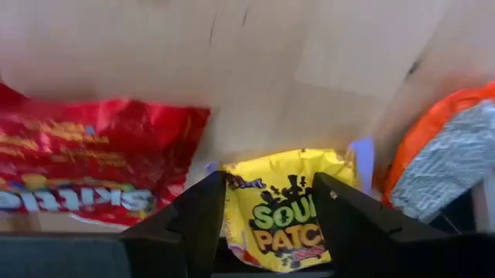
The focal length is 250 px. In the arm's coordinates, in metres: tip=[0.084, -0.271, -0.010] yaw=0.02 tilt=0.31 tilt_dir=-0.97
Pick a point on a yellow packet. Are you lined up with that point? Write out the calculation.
Yellow packet: pixel (274, 236)
Spot straight below the gripper: (272, 184)
Offset right in the image ≈ -0.002 m
Offset up in the image ≈ -0.018 m
Image right, in the arm's axes = (cos(yaw), sin(yaw)) = (cos(0.02), sin(0.02)) = (1.000, 0.020)
Image up, in the arm's axes = (-sin(yaw), cos(yaw)) = (-0.020, 1.000)
Move = offset right × image right + offset up × image up = -0.002 × (1.000, 0.020) + (-0.018) × (-0.020, 1.000) = (-0.002, -0.018) m
New position = tip + move = (0.084, -0.271) + (-0.002, -0.018) = (0.082, -0.289) m
Distance to move = √((-0.002)² + (-0.018)²) = 0.018 m
Lined up (within 0.02 m)? 0.018 < 0.02, so yes
